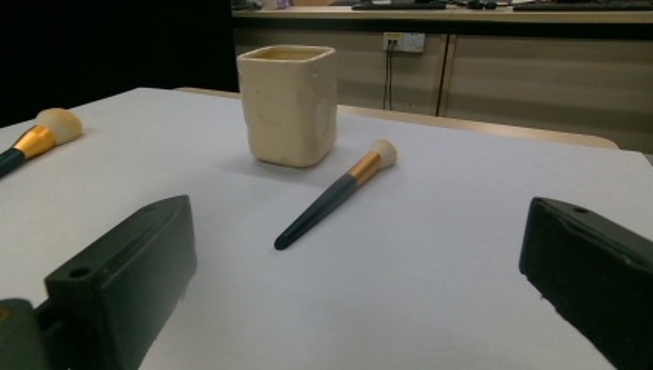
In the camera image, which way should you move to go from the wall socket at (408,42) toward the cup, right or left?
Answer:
Left
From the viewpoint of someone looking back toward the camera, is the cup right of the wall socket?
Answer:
Yes
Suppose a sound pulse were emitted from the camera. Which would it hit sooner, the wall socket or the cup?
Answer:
The cup
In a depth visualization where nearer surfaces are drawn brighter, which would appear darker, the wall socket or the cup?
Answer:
The wall socket
